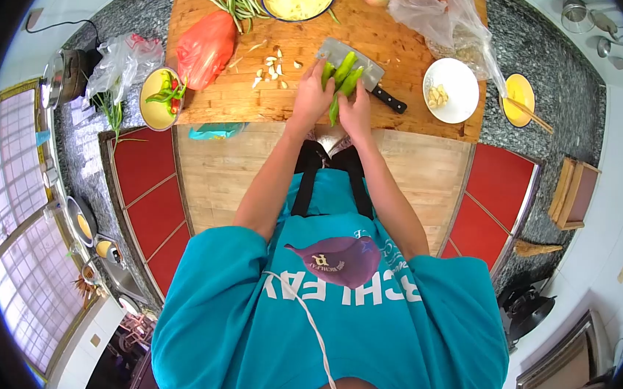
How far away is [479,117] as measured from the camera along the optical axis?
505 mm

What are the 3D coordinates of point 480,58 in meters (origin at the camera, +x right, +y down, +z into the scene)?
(0.439, -0.358, 0.383)

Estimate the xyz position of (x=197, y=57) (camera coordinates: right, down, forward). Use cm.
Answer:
(-28.2, -32.5, 41.9)

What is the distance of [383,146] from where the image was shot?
1.319 m

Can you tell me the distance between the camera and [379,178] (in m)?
0.403

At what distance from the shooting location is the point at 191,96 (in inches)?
21.68

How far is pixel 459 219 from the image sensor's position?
1.300 metres

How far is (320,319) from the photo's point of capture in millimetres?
212

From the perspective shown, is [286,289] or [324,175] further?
[324,175]

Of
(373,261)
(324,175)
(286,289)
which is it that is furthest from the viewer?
(324,175)

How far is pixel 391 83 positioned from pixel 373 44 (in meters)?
0.115

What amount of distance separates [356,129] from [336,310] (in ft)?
1.041

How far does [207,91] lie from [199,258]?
48.0 cm

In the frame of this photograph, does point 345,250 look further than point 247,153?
No

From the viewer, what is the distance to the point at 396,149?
128.8cm

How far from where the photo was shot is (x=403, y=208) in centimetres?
38.7

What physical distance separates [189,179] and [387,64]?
1.499 m

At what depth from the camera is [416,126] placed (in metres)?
0.549

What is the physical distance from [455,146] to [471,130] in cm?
81.4

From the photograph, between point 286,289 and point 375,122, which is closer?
point 286,289

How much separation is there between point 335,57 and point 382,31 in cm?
14.6

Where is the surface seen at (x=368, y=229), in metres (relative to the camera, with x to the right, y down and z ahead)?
(0.101, 0.062, 0.391)

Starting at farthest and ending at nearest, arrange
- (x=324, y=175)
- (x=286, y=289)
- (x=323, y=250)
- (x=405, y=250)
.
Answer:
(x=324, y=175), (x=405, y=250), (x=323, y=250), (x=286, y=289)
